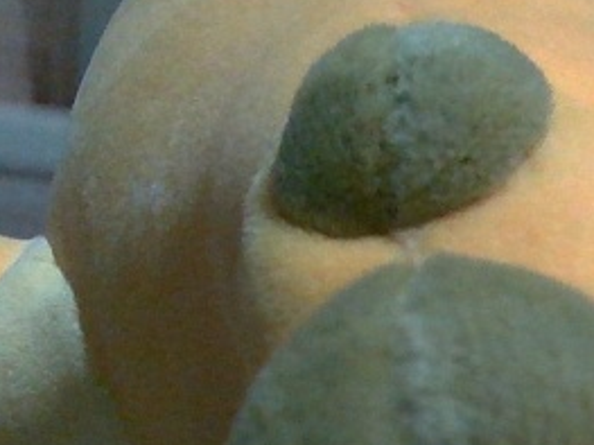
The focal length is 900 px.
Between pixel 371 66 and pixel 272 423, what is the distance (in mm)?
26

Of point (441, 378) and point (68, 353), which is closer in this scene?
point (441, 378)

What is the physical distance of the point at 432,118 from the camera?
62 millimetres

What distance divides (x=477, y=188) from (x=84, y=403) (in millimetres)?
74

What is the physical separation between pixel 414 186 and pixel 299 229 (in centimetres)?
1.0

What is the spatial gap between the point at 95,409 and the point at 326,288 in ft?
0.213

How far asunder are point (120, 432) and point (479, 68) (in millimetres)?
76

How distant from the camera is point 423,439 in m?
0.052

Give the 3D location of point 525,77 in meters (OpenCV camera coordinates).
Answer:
(0.017, -0.010, 0.065)

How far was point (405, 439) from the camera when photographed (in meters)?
0.052

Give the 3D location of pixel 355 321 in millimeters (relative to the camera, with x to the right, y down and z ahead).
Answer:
(4, 6, 58)

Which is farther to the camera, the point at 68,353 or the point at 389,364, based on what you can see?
the point at 68,353

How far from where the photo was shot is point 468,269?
0.059 metres

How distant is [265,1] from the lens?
108 mm

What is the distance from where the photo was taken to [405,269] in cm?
6.0

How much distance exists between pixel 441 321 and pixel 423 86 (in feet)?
0.056

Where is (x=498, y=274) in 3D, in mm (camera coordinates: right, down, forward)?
(13, 3, 59)

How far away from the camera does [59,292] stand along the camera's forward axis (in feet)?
0.400

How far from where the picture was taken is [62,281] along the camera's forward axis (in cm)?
12.3

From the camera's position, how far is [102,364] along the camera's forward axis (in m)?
0.118
